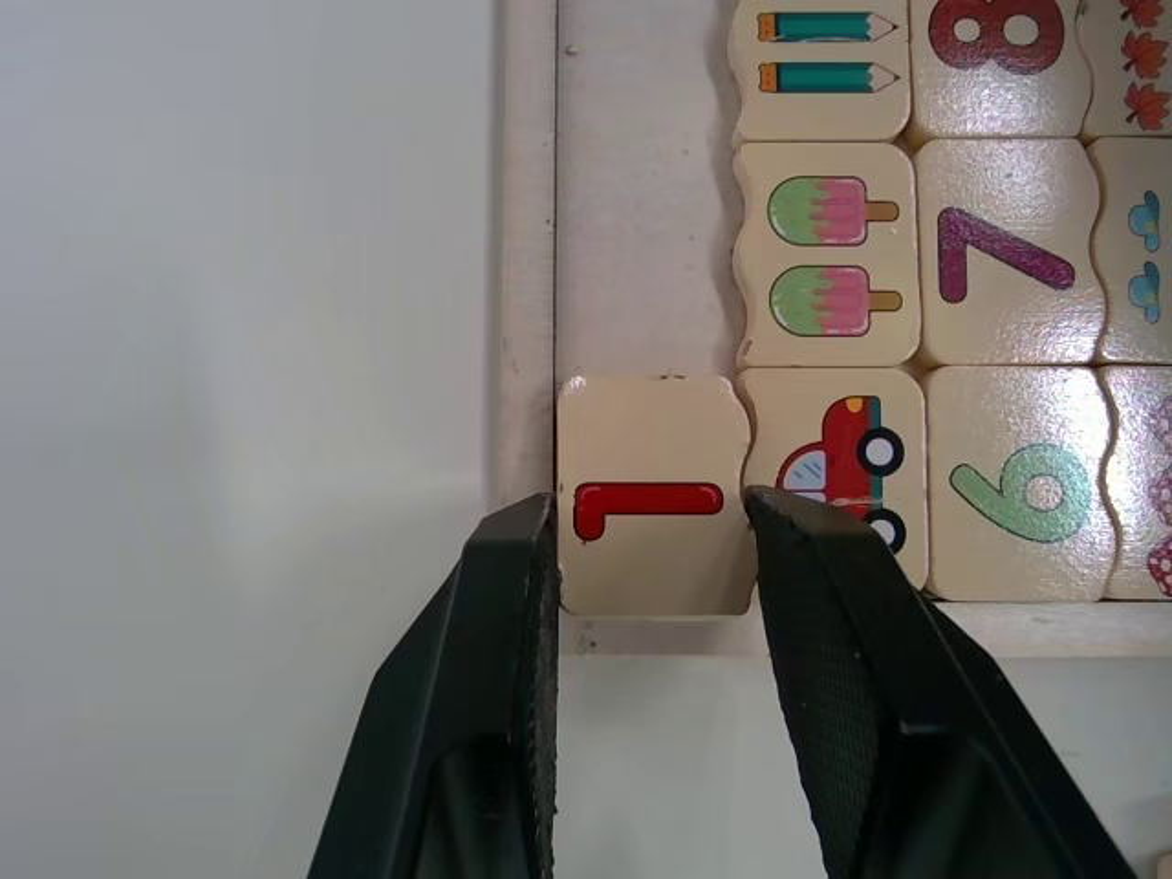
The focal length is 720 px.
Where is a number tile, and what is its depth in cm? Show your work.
Position in the image: (1022, 530)
Edge pixels: (1018, 369), (1022, 600)
Span in pixels = √((1022 − 1018)² + (600 − 369)²) = 231 px
Physical span ≈ 3.4 cm
Distance from the camera = focal length × physical span ÷ span in pixels = 720 × 3.4 ÷ 231 = 10.6 cm
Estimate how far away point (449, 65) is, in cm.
11.7
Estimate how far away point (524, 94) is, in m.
0.114
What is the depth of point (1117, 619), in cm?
10.6
